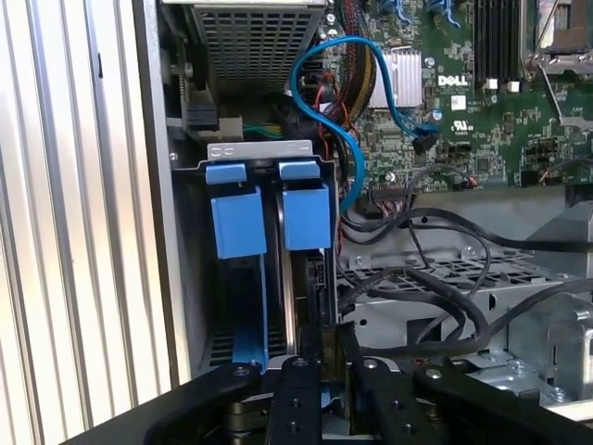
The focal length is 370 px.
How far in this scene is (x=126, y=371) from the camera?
299mm

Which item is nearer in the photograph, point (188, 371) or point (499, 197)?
point (188, 371)

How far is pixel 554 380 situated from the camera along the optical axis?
0.673 ft

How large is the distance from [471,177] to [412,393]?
0.25m

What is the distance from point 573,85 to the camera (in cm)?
32.4

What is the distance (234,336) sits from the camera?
9.27 inches

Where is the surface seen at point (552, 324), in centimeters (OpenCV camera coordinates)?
(14.8, 5.6, 20.9)

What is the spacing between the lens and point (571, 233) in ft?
0.86

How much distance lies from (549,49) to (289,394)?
36.9cm

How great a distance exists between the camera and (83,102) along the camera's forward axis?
278 millimetres

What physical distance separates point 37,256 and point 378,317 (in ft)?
0.85

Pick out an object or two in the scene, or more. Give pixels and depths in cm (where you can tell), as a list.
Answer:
- motherboard (481,111): 31.3 cm
- blue cable (359,167)
- disk (307,214): 16.0 cm

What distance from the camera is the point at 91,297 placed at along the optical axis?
29.0 cm

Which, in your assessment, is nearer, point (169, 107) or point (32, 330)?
point (169, 107)

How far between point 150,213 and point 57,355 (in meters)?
0.14

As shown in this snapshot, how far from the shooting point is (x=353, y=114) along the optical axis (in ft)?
0.78

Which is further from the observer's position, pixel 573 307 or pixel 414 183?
pixel 414 183

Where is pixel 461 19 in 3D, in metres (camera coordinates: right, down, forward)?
(0.137, -0.172, 0.300)
